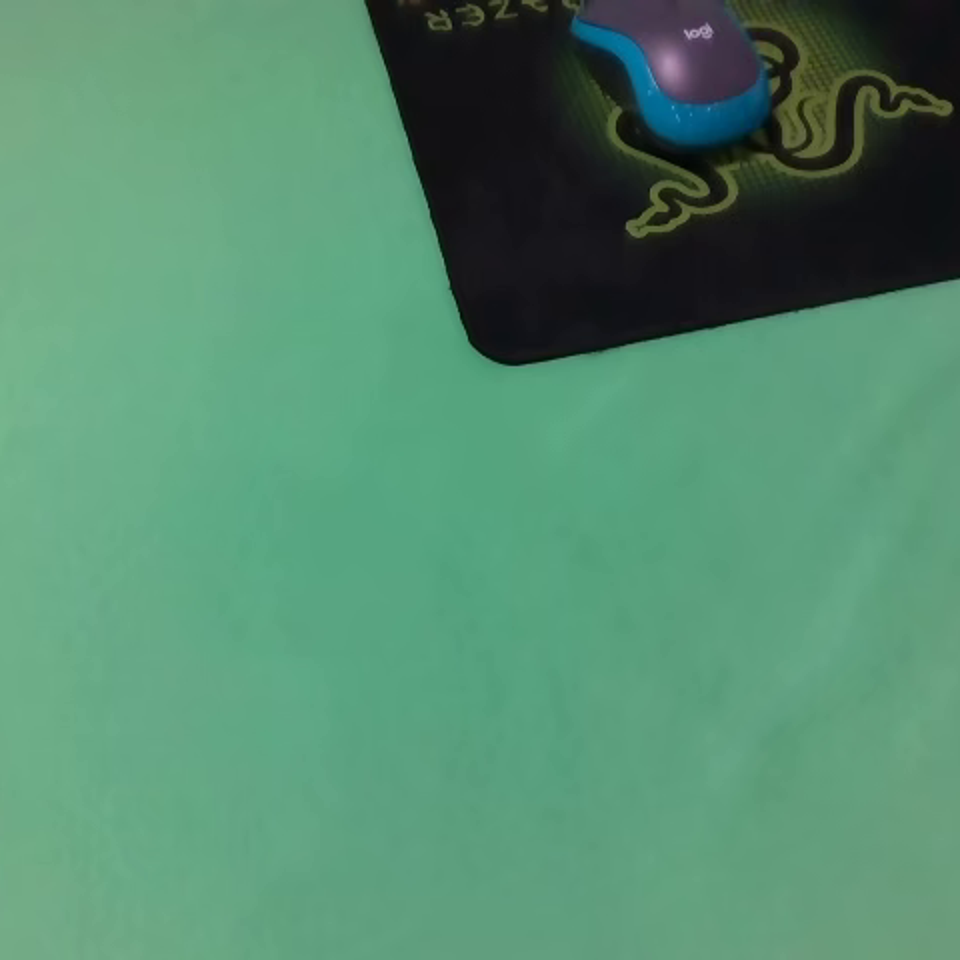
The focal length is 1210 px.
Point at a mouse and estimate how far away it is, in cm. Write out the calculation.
Pixel: (681, 61)
Edge pixels: (601, 75), (765, 75)
Span in pixels = 765 - 601 = 164 px
Physical span ≈ 6.7 cm
Distance = focal length * physical span / span in pixels = 1210 * 6.7 / 164 = 49.4 cm
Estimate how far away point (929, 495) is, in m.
0.417
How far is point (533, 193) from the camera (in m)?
0.495
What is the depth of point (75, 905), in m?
0.114
